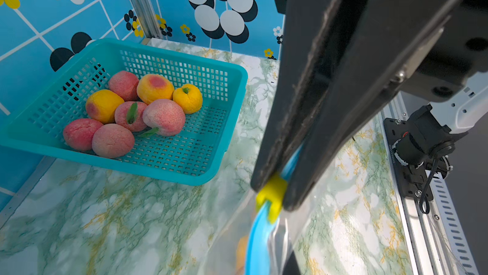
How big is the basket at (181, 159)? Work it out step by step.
Real span ≈ 35.0 cm
Edges: (45, 89), (233, 129)
Span in the image = √((233 - 45)² + (129 - 89)²) = 192 px
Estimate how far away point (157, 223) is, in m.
0.366
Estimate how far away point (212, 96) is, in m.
0.516
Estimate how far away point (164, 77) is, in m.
0.479
